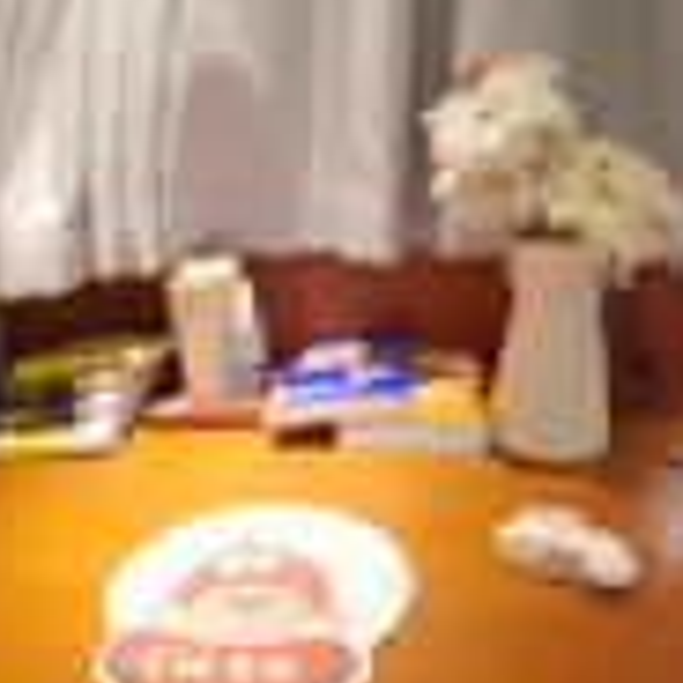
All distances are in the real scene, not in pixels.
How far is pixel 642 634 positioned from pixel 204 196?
600 millimetres

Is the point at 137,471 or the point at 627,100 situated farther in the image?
the point at 627,100

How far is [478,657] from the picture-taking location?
1.190ft

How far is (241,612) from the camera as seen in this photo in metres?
0.414

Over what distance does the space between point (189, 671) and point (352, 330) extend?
1.799 ft

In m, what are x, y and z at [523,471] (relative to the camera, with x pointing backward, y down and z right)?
(-0.592, 0.120, 0.172)

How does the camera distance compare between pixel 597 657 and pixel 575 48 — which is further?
pixel 575 48

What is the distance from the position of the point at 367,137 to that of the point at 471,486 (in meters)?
0.348

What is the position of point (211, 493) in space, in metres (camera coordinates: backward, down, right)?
(-0.585, 0.135, -0.122)

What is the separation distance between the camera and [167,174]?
2.153 feet

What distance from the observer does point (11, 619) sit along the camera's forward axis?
42.3 cm

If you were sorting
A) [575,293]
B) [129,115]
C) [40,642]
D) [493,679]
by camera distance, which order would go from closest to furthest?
[493,679] < [40,642] < [575,293] < [129,115]

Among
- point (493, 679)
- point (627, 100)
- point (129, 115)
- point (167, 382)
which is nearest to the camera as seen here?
point (493, 679)

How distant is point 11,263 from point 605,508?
0.636 m

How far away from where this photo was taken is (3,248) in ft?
2.042

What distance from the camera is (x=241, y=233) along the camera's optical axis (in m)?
0.747

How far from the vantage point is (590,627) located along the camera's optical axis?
1.247 feet

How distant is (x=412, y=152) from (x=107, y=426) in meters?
0.436

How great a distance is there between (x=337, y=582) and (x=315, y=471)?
0.178m

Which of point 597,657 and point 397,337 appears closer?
point 597,657

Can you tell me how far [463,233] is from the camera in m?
0.686

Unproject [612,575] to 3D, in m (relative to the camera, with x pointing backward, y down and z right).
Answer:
(-0.404, 0.157, 0.189)

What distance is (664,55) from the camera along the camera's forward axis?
65.7 centimetres
